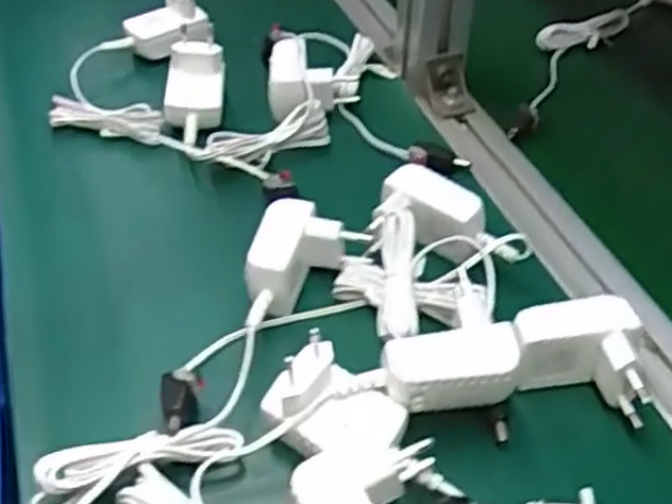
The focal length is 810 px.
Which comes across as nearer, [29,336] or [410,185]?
[410,185]

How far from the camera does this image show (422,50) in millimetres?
579

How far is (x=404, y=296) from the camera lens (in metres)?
0.43

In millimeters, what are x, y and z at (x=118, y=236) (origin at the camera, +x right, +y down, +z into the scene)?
(-162, -11, 594)

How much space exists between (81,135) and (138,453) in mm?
286

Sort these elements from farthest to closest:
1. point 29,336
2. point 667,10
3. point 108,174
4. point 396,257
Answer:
1. point 667,10
2. point 29,336
3. point 108,174
4. point 396,257

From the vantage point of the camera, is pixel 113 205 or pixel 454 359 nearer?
pixel 454 359

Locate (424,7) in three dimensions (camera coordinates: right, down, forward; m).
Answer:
(0.062, -0.170, 0.565)

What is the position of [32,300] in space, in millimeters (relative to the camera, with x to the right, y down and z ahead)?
(-240, 38, 629)

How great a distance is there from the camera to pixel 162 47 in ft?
1.99

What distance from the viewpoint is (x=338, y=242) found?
1.455 feet

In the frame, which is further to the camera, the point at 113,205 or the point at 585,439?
the point at 113,205

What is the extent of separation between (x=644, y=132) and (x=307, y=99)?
1.091 ft

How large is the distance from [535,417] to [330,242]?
0.14 m

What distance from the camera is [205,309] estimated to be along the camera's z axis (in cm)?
60.4

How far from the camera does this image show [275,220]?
0.44 meters

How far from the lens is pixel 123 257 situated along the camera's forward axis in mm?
602

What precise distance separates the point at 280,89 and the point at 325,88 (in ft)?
0.11

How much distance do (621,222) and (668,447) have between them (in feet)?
1.38

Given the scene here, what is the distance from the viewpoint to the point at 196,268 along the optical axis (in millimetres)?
589

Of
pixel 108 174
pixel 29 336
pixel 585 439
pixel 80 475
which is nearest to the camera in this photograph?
pixel 80 475

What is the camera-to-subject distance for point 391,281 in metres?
0.43

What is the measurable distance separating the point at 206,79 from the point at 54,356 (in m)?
0.26
